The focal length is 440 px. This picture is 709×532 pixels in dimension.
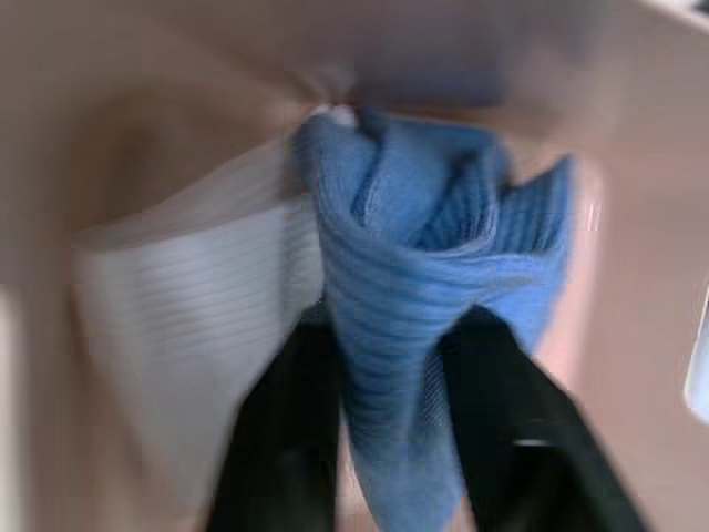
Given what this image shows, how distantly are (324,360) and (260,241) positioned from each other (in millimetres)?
50

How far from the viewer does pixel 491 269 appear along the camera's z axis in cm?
7.5

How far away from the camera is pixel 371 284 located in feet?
0.229

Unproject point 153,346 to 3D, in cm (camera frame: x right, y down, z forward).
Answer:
(-5.1, 2.1, 11.1)

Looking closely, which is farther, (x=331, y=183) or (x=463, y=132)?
(x=463, y=132)

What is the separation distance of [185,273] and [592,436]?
8.9cm

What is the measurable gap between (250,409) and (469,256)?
43 millimetres

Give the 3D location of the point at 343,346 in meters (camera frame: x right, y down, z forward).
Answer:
(-0.002, 0.014, 0.072)

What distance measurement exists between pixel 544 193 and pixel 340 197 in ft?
0.188

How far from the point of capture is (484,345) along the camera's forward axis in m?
0.066

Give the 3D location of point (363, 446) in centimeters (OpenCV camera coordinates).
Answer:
(0.2, 3.5, 8.4)

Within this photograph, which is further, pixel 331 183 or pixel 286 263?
pixel 286 263

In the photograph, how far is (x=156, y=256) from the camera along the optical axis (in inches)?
4.08

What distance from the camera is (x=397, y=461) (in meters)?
0.086

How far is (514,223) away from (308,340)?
5.4 centimetres

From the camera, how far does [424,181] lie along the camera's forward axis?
9.7cm

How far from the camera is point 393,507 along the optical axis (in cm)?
9.8

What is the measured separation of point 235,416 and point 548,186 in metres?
0.089

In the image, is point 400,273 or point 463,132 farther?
point 463,132

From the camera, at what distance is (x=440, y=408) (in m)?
0.076

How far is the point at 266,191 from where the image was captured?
10.8 centimetres
